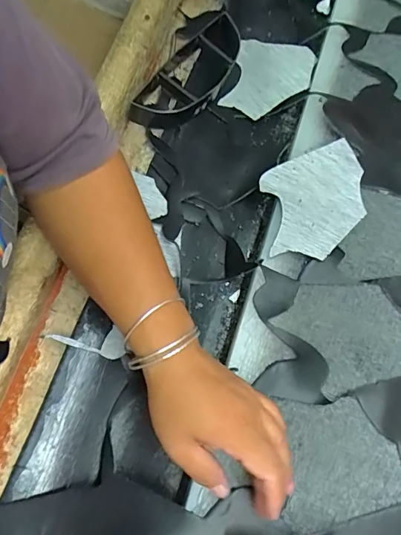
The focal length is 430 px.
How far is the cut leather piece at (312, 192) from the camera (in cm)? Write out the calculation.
Opposite edges: (322, 146), (322, 260)
True size ≈ 11.9 cm
Apparent size = 260 − 146 = 114 px
Distance from the camera = focal length × true size / apparent size = 430 × 11.9 / 114 = 44.9 cm
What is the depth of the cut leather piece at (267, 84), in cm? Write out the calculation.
Opposite edges: (283, 44), (254, 120)
True size ≈ 10.1 cm
Apparent size = √((283 − 254)² + (120 − 44)²) = 81 px
Distance from the camera = focal length × true size / apparent size = 430 × 10.1 / 81 = 53.6 cm
